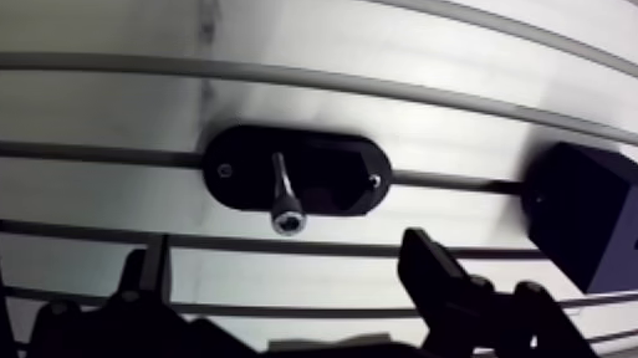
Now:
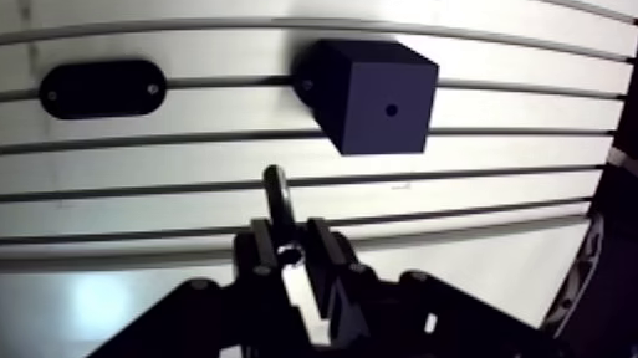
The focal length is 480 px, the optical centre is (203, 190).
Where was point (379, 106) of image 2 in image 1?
[631, 241]
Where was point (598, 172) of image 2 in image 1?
out of view
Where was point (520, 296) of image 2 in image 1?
out of view
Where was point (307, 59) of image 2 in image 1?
[541, 164]
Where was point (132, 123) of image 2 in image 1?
[327, 224]
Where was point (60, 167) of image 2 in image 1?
[207, 271]
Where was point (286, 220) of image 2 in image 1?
moved
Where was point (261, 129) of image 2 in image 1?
[471, 245]
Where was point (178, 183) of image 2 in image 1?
[361, 306]
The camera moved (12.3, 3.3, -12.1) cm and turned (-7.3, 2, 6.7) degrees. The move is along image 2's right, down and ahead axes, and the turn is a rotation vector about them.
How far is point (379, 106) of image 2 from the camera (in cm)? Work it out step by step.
In image 1: (631, 241)
Lens distortion: too large to triangulate
Depth ≈ 33.2 cm
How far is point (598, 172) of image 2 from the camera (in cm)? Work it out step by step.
In image 1: out of view, so can't triangulate
Depth ≈ 47.4 cm
